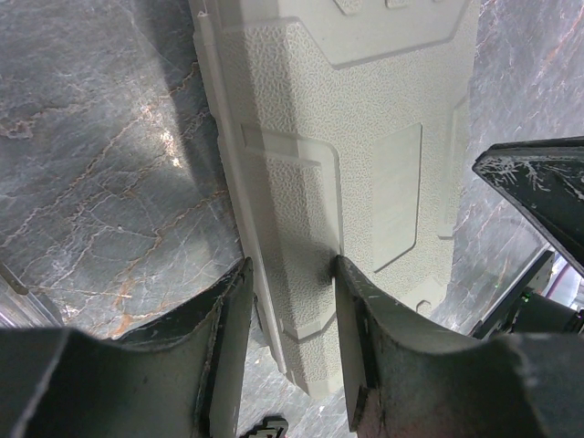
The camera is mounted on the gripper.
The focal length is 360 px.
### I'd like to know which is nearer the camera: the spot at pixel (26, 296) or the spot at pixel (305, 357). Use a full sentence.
Of the spot at pixel (305, 357) and the spot at pixel (26, 296), the one nearer the lens is the spot at pixel (26, 296).

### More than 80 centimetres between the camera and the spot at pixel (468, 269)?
No.

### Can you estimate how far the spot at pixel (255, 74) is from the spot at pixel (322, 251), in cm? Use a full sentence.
Measured in 3D, the distance from the spot at pixel (322, 251) to the spot at pixel (255, 74) is 6.9 centimetres.

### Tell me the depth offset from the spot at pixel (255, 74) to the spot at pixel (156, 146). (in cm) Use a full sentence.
Behind the spot at pixel (255, 74), at a greater camera distance, sits the spot at pixel (156, 146), by 3.2 centimetres.

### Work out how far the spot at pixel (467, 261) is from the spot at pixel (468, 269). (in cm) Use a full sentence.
The Euclidean distance from the spot at pixel (467, 261) to the spot at pixel (468, 269) measures 1.4 centimetres.

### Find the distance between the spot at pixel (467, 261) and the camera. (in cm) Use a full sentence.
Relative to the camera, the spot at pixel (467, 261) sits at a depth of 34.9 centimetres.

